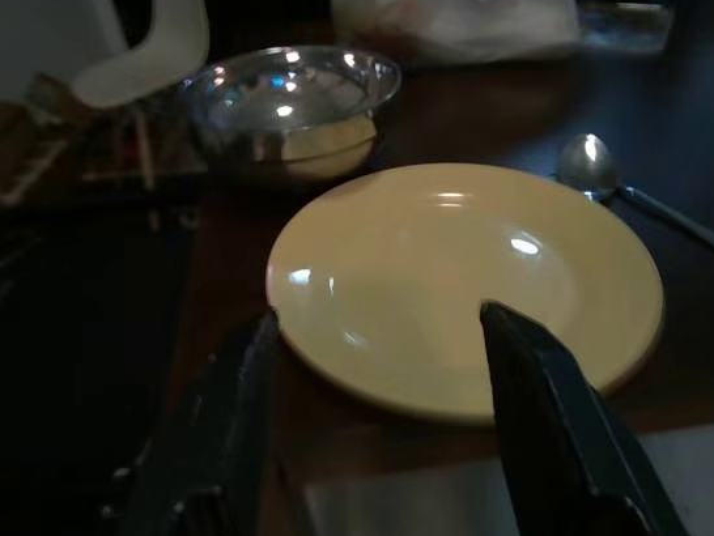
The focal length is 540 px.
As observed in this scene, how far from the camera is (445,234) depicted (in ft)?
1.104

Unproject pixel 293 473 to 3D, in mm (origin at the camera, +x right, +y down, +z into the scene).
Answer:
(-27, 88, 230)

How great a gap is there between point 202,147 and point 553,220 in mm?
228

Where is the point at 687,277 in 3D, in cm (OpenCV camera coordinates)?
(18.2, 0.5, 30.1)

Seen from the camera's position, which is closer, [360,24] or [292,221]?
[292,221]

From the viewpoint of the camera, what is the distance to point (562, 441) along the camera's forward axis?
7.1 centimetres

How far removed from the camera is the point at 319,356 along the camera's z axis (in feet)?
0.825

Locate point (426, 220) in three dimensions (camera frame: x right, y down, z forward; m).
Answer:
(0.045, -0.031, 0.346)

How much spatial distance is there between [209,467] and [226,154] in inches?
11.47

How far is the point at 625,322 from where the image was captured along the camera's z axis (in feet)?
0.850

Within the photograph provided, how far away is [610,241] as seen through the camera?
30.5 cm

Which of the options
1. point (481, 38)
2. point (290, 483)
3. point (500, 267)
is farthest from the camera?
point (481, 38)

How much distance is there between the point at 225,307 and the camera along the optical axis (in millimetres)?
307

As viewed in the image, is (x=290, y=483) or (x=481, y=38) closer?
(x=290, y=483)

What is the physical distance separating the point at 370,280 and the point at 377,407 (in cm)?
8.1

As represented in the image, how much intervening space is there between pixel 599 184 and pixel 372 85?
0.175 m

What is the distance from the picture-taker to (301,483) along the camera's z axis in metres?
0.227

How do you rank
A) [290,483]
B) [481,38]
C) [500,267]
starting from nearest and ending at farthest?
1. [290,483]
2. [500,267]
3. [481,38]

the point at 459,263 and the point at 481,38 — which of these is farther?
the point at 481,38

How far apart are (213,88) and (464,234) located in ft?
0.722

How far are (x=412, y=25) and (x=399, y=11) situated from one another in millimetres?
19

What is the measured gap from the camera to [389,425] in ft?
0.801

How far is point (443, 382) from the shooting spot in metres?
0.242
